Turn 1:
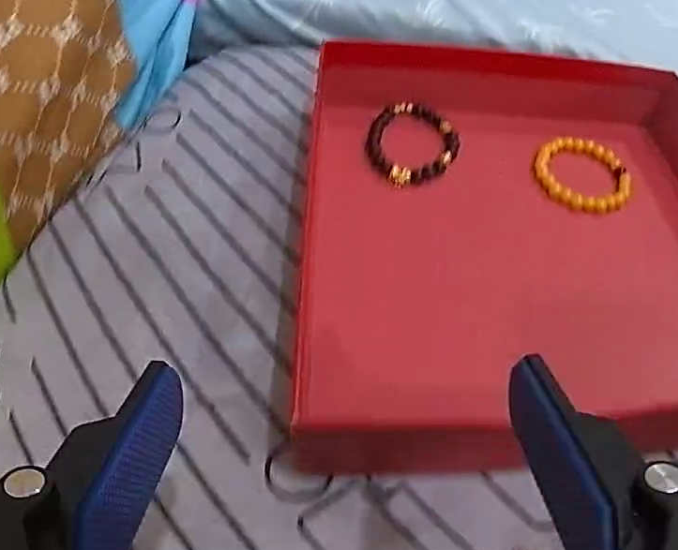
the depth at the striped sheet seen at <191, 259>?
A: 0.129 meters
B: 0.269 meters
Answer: B
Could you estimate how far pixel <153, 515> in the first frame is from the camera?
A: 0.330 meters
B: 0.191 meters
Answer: B
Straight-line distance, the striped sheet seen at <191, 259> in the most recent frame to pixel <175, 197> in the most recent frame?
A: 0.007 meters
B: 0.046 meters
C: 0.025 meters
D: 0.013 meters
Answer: B
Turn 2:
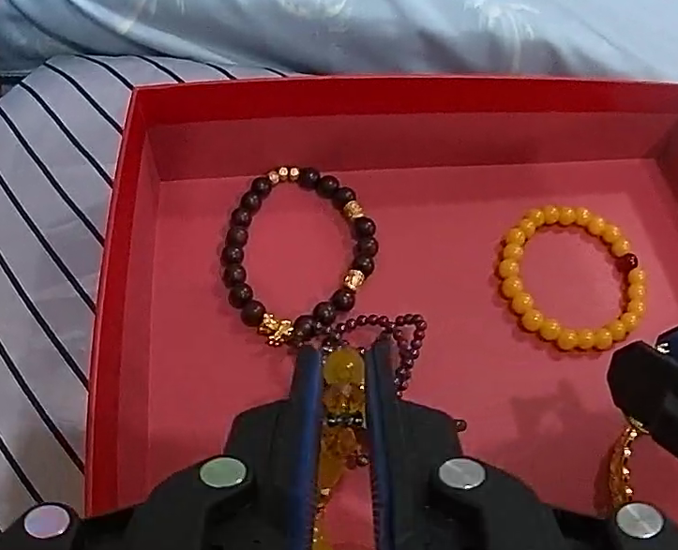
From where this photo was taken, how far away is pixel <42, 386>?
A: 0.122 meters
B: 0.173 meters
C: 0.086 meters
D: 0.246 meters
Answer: B
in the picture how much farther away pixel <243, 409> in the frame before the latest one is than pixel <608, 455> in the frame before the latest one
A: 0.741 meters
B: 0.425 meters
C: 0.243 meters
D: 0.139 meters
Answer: D
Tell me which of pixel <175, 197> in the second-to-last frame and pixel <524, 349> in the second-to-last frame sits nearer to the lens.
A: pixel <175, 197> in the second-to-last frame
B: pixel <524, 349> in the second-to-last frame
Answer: B
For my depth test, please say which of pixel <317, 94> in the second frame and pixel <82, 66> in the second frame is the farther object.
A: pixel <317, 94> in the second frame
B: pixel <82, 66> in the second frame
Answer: B
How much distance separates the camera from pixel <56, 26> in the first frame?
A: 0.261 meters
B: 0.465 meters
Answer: A
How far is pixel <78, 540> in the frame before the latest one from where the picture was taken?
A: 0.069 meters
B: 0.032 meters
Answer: A
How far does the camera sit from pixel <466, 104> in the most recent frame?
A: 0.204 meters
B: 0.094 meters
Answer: A
